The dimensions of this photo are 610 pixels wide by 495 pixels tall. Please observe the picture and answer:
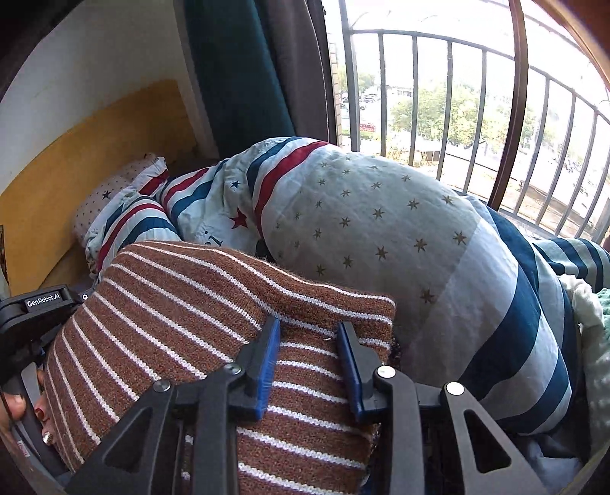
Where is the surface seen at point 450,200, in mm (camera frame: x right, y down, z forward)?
(109, -48, 145)

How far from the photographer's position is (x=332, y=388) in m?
0.096

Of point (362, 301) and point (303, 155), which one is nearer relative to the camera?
point (362, 301)

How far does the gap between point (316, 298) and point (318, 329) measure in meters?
0.018

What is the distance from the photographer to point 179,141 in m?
0.763

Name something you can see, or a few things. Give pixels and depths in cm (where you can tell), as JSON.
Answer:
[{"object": "barred window", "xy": [457, 114]}, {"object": "teal curtain", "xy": [236, 76], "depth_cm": 50.6}]

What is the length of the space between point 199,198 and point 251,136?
363mm

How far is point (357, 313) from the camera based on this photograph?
0.407ft

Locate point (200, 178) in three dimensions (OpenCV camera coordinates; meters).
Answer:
(-0.255, -0.211, 0.506)

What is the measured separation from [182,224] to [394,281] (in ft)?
1.265

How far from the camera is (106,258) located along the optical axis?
35.2cm

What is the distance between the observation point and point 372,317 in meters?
0.120

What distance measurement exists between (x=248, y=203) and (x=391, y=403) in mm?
386

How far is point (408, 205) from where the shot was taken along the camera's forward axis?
0.523 ft

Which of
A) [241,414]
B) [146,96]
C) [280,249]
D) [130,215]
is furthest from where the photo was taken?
[146,96]

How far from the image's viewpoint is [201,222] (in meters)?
0.392

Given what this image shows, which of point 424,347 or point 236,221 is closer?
point 424,347

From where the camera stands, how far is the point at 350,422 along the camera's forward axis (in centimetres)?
8.0
